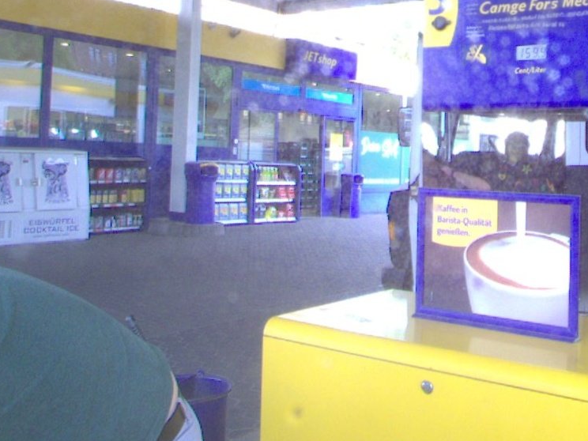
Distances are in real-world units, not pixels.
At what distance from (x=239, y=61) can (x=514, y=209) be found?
32.0 ft

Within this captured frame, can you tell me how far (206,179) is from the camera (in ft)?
40.9

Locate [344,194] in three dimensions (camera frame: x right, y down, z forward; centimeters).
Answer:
(112, -56, 1682)

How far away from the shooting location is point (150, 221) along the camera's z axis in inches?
503

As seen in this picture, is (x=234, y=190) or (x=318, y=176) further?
(x=318, y=176)

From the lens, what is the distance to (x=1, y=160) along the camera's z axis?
34.3 ft

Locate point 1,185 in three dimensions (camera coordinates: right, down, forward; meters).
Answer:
(-3.63, -0.47, 10.46)

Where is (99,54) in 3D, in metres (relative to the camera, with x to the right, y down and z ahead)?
(-3.45, -2.91, 14.45)

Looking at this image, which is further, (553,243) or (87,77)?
(87,77)

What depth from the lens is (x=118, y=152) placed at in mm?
12872

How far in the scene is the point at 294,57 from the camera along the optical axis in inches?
602

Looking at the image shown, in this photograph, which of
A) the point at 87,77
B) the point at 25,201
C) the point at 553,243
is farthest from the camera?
the point at 87,77

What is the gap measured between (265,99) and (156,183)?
2.92m

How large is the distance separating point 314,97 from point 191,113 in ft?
13.9

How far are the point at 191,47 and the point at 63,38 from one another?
1924mm

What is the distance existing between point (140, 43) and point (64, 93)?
16.1 ft

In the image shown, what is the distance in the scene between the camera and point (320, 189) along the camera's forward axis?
16.7m

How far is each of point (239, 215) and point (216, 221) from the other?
154 centimetres

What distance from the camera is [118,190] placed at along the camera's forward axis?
40.5 feet

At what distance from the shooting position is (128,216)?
12.5 metres

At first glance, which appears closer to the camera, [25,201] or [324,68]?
[25,201]

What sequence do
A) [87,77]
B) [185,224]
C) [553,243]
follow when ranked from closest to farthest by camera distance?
[553,243]
[185,224]
[87,77]

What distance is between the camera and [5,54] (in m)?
15.4
